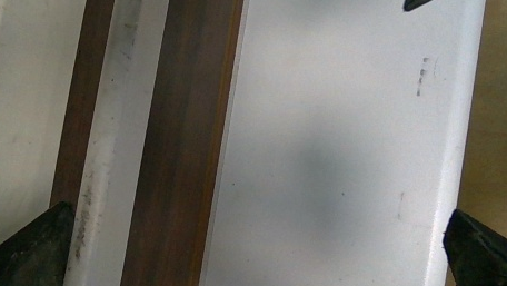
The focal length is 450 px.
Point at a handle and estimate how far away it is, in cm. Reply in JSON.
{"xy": [127, 89], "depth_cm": 9.3}
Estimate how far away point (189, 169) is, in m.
0.230
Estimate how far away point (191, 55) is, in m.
0.213
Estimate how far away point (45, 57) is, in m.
0.106
